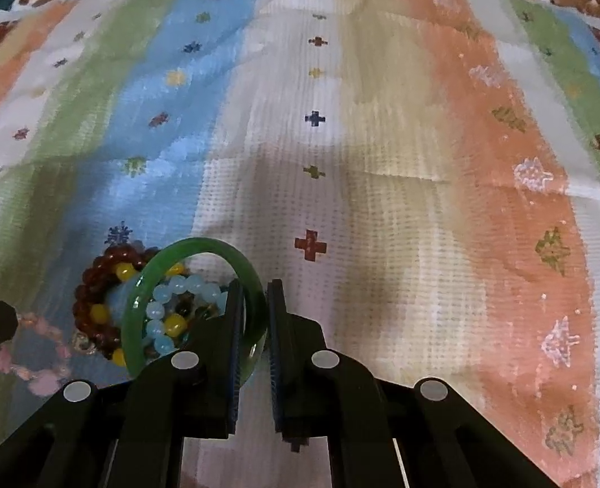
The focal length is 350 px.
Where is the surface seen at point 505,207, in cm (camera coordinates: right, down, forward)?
(15.5, -2.3, 22.7)

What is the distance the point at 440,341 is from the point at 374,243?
7.5 centimetres

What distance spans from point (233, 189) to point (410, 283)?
0.434ft

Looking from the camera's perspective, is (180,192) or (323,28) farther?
(323,28)

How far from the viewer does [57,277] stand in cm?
21.2

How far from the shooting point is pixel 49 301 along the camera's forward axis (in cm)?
20.3

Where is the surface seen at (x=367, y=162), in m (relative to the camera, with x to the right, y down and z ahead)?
(0.050, -0.058, 0.244)

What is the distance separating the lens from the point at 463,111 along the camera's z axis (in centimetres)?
26.9

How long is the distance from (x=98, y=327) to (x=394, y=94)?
0.29 metres

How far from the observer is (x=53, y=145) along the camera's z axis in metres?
0.26

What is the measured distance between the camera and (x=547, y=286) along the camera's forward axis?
20.3 cm

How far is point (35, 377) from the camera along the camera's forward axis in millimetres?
177

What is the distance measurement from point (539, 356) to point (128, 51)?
48.6cm

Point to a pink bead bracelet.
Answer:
(35, 353)

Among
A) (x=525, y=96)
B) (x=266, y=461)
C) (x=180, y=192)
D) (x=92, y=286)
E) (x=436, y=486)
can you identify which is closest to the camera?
(x=436, y=486)

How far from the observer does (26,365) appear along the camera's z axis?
17.9cm

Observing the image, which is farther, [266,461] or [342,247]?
[342,247]

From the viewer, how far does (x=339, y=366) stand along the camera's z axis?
0.262ft
